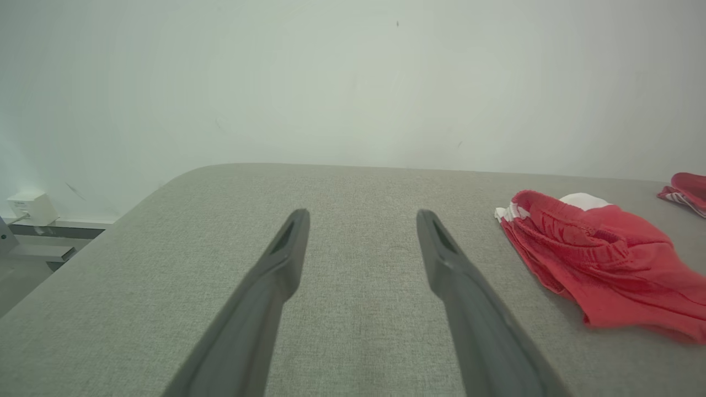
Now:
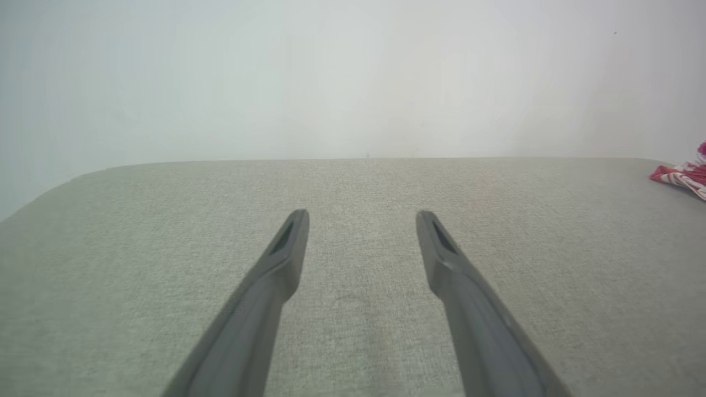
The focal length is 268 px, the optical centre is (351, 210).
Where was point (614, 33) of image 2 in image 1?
[637, 69]
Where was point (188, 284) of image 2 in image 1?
hidden
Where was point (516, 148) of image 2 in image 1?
[543, 167]
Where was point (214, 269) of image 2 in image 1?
hidden
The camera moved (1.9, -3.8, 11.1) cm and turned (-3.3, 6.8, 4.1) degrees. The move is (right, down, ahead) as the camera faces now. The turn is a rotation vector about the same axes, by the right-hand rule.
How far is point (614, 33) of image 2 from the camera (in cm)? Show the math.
Same point in image 1: (637, 69)
Lens distortion: too large to triangulate
Depth by eye ≈ 51.3 cm
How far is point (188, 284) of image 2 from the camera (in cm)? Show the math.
Same point in image 1: hidden, so can't triangulate
Depth by eye ≈ 18.9 cm
